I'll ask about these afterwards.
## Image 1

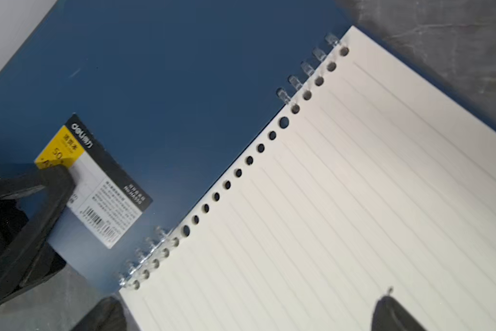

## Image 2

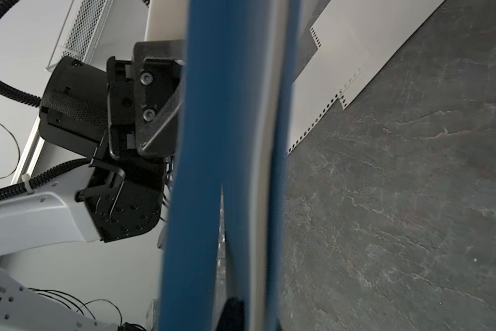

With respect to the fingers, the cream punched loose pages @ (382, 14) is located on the right.
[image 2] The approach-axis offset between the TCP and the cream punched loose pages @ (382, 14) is 15.8 inches.
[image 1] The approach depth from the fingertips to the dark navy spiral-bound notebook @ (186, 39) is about 5.0 inches.
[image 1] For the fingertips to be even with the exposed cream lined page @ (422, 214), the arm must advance 1.9 inches.
